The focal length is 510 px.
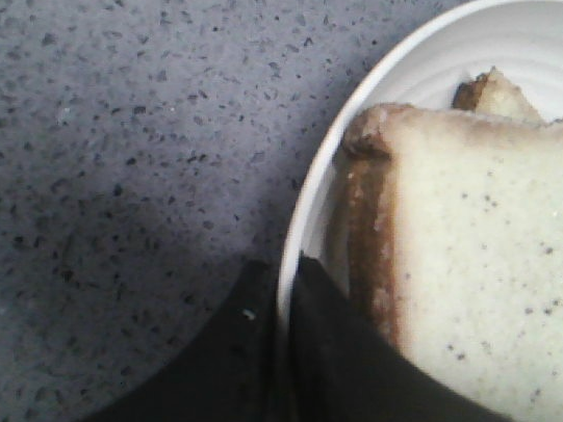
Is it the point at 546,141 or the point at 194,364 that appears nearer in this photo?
the point at 194,364

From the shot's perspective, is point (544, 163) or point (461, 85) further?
point (461, 85)

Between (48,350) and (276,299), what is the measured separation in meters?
0.049

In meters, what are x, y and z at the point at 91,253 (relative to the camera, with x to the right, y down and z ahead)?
(-0.042, 0.009, 0.114)

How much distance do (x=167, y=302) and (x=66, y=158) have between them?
4.0cm

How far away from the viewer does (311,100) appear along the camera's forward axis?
143 millimetres

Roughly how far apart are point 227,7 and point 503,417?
0.365 ft

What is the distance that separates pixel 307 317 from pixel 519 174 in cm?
7.0

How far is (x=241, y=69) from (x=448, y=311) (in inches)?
3.11

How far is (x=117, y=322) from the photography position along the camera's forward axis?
0.117 metres

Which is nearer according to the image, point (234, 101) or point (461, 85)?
point (234, 101)

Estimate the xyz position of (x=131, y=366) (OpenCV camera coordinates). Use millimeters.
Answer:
(-34, 35, 118)

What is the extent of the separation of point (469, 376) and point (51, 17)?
126 mm

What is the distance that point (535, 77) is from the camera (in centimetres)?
17.0

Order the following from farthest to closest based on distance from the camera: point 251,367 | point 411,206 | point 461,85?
point 461,85
point 411,206
point 251,367

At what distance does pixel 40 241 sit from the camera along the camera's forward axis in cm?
11.0

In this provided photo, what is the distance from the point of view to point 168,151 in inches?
4.85

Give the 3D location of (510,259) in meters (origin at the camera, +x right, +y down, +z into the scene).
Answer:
(0.056, 0.012, 0.127)

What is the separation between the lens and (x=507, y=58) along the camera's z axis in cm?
16.3

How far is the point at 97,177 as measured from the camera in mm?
116

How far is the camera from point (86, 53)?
115 millimetres

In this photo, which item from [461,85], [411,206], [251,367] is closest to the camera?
[251,367]

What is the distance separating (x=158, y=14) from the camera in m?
0.123
